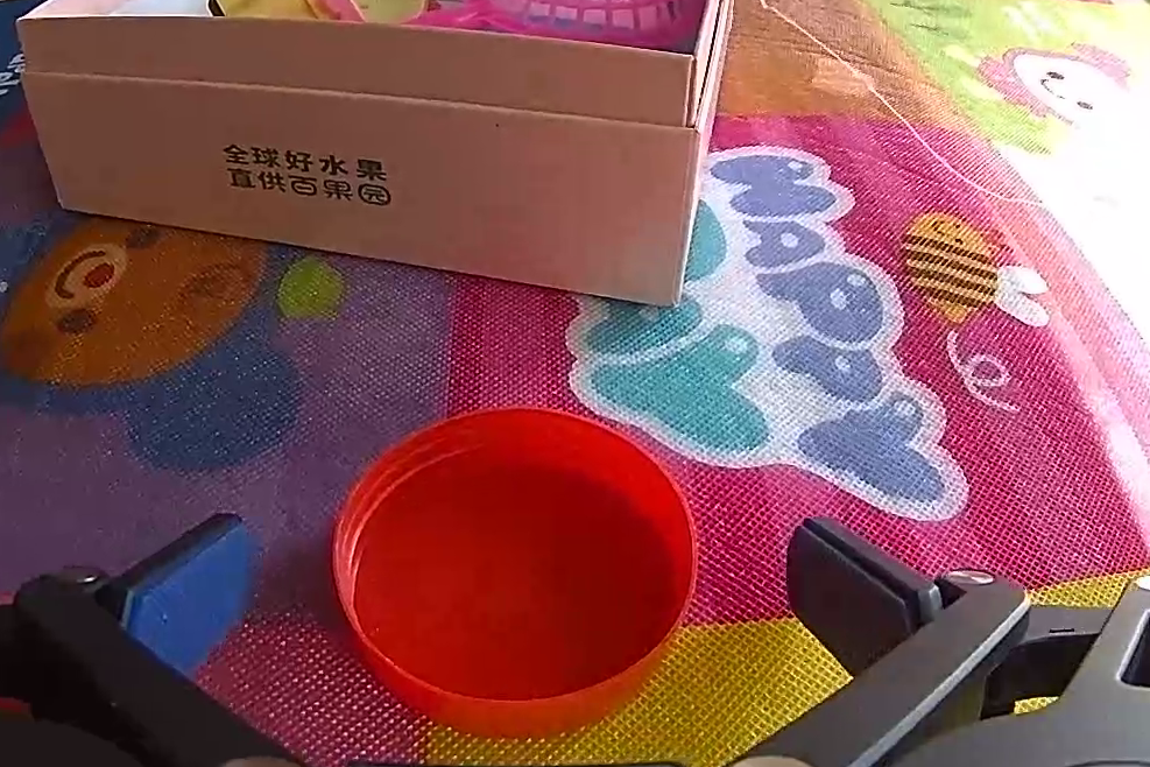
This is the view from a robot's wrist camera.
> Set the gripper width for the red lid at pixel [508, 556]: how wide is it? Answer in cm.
I'd put it at 6.1 centimeters.
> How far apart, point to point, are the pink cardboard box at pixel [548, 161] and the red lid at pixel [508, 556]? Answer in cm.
I'd say 9.7 centimeters.
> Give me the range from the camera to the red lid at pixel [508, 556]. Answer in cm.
It's about 14.5 centimeters away.
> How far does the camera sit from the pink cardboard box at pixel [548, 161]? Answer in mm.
202 millimeters.
